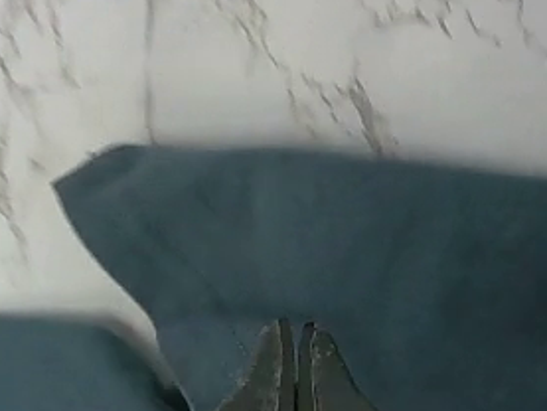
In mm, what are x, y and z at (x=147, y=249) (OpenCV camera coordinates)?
(-39, 14, 241)

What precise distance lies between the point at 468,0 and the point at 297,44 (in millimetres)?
52

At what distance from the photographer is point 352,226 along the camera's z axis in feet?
0.675

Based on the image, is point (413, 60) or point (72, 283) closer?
point (413, 60)

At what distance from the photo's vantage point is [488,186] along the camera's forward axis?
0.626 ft

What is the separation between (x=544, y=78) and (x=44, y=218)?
17.5 cm

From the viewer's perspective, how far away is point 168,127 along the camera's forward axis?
0.827ft

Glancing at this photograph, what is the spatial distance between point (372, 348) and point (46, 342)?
126 mm

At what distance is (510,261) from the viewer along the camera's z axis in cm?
18.3

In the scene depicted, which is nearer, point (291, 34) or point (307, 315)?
point (307, 315)

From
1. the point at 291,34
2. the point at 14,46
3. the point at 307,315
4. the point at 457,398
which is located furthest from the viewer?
the point at 14,46

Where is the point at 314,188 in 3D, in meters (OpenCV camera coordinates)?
(0.012, -0.004, 0.213)

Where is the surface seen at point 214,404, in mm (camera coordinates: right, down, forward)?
(-17, 57, 222)

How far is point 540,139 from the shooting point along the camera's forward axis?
0.192m

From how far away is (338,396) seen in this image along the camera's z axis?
0.348 feet

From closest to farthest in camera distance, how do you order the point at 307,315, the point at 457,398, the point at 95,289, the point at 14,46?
the point at 457,398, the point at 307,315, the point at 95,289, the point at 14,46

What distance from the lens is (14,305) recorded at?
0.280 m

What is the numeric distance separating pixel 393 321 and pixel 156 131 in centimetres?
10.4

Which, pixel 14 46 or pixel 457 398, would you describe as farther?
pixel 14 46

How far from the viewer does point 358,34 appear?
0.726 ft

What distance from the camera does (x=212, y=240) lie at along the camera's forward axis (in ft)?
0.751

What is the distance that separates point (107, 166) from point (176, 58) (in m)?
0.042

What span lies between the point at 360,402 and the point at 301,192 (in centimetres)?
11.6
